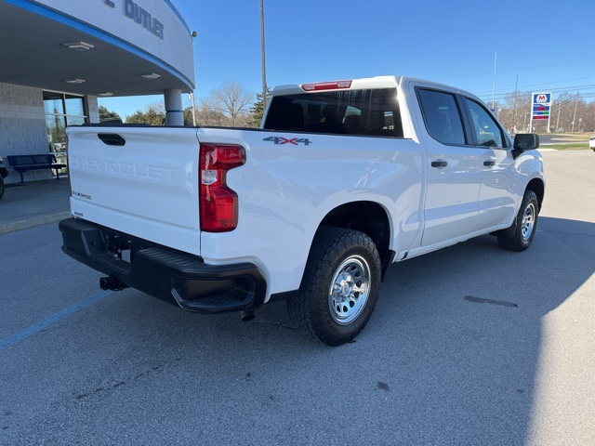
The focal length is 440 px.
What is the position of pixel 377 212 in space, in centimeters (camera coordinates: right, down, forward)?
(67, -9, 372)

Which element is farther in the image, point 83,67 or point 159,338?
point 83,67

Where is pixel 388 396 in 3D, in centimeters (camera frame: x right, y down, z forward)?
(57, 108, 277)

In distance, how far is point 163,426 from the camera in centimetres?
247

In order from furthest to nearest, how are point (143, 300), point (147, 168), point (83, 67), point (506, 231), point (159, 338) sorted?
point (83, 67) → point (506, 231) → point (143, 300) → point (159, 338) → point (147, 168)

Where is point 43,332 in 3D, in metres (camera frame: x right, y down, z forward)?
(-2.10, 0.90, 3.65)

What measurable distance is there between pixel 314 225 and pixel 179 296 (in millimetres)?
983

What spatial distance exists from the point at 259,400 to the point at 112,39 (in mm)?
9048

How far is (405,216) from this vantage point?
3.79 metres

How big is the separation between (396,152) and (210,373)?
2.18 m

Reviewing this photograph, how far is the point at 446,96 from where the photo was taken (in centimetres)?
453

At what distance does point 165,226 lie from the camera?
281cm

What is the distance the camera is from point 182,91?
1909 centimetres

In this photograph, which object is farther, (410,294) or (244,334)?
(410,294)

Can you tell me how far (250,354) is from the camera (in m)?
3.29

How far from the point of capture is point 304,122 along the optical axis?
4.90m

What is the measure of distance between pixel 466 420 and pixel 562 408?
0.63 metres

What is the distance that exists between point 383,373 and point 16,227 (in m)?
7.33

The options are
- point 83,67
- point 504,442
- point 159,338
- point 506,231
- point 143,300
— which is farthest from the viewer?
point 83,67

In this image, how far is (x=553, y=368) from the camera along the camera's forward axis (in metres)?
3.09

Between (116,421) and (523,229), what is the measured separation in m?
5.59

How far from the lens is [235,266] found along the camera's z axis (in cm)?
259
